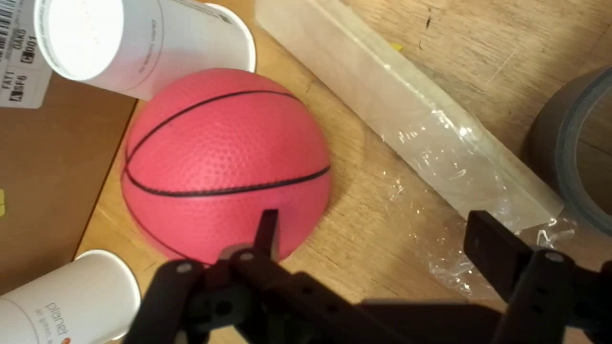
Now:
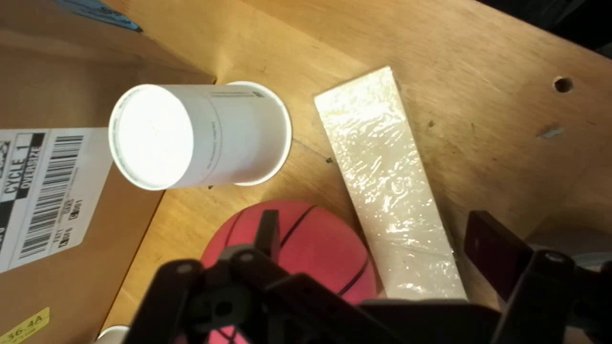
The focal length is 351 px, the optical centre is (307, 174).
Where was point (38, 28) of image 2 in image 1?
out of view
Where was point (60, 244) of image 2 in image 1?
[11, 96]
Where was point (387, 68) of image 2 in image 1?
out of view
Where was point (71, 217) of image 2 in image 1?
[23, 58]
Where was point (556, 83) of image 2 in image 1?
out of view
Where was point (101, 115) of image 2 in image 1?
out of view
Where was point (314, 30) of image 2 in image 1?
out of view
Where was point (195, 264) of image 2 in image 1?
on the gripper
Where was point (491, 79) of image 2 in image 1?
out of view
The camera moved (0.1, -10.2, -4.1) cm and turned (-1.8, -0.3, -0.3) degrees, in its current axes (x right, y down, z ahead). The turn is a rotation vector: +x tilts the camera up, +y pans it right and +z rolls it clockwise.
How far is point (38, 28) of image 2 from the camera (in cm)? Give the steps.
In image 1: out of view, so can't triangulate
Depth by eye ≈ 17.9 cm
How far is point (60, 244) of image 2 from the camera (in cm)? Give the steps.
In image 1: (11, 96)
Lens distortion: small
Corrected for the turn = (11, 96) rotated by (1.8, 0.3, 0.3) degrees = (12, 83)
Shift in y = 83 − 244 = -161 px
Pixels from centre = 83 − 174 = -91 px
Depth = (focal length × move down − pixels from centre × move ahead) ÷ shift = (351 × (-10.2) − (-91) × (-4.1)) ÷ (-161) = (-3580.2 − 373.1) ÷ (-161) = -3953.3 ÷ (-161) = 24.6 cm
